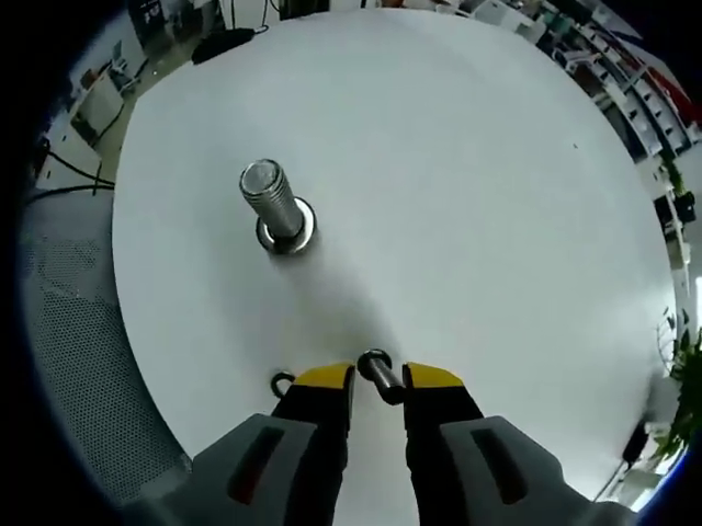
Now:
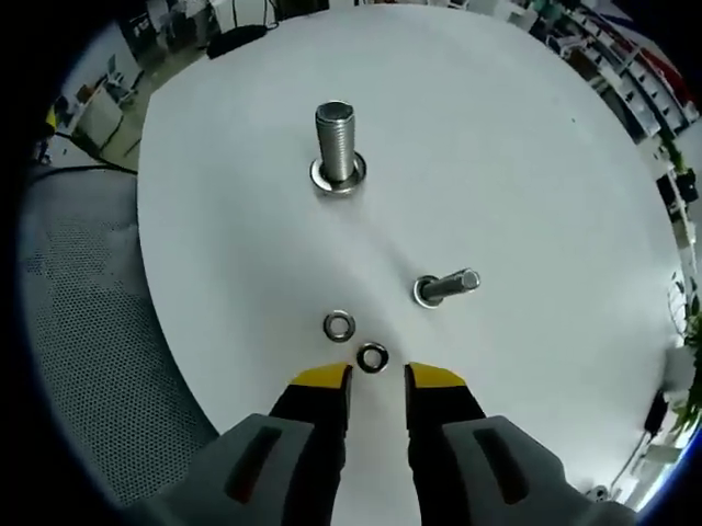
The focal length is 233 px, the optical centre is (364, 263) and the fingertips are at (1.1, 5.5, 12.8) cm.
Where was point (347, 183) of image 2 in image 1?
[296, 240]
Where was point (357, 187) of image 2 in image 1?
[309, 242]
